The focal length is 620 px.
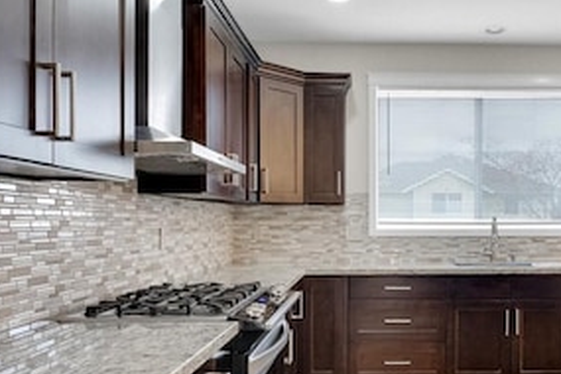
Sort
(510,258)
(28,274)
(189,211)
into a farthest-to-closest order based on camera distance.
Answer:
(510,258), (189,211), (28,274)

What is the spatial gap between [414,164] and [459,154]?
0.38 m

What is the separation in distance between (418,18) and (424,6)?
0.25m

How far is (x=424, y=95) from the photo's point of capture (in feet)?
16.1

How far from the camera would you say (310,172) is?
180 inches

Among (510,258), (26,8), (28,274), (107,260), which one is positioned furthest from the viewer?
(510,258)

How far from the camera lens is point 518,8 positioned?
3.88 meters

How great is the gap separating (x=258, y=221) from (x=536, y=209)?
87.4 inches

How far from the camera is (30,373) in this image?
1404mm

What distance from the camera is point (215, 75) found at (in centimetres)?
317

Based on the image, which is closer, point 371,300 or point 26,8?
point 26,8

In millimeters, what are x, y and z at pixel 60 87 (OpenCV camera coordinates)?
(-482, -221, 1512)

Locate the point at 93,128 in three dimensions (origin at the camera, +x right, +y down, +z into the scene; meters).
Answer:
(-0.48, -0.15, 1.77)

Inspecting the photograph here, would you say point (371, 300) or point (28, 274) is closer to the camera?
point (28, 274)

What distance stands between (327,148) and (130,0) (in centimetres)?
264

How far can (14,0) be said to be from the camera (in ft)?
4.48

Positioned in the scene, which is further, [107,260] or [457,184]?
[457,184]

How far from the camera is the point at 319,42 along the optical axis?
193 inches

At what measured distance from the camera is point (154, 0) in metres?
2.27

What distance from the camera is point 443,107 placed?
491 cm

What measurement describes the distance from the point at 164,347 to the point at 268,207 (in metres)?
3.31

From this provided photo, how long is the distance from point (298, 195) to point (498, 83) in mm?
1842

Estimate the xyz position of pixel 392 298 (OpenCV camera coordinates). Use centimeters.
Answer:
(79, 77, 420)
